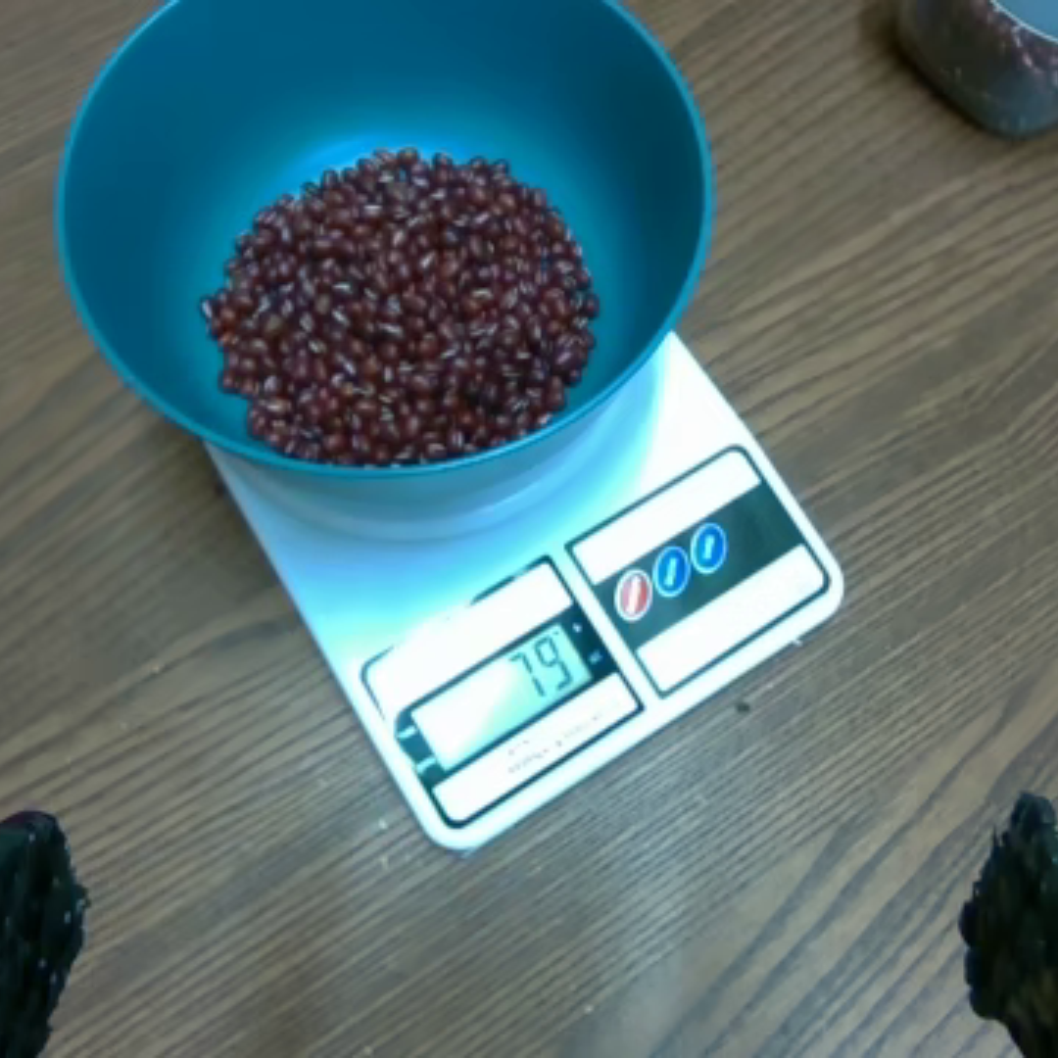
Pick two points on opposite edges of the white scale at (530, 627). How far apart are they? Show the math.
Real size ≈ 15.1 cm
Edges: (328, 656), (736, 416)
Size in pixels = sqrt((736 - 328)^2 + (656 - 416)^2) = 473 px
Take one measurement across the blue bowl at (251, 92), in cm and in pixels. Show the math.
Real size ≈ 16.2 cm
Edges: (60, 242), (706, 242)
Size in pixels = 706 - 60 = 646 px
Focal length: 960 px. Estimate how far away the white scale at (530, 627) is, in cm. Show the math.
Depth = focal length * real size / size in pixels = 960 * 15.1 / 473 = 30.6 cm
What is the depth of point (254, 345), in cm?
28.2
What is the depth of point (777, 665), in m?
0.309
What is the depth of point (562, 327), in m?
0.291
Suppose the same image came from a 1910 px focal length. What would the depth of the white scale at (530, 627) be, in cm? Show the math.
Depth = focal length * real size / size in pixels = 1910 * 15.1 / 473 = 61.0 cm
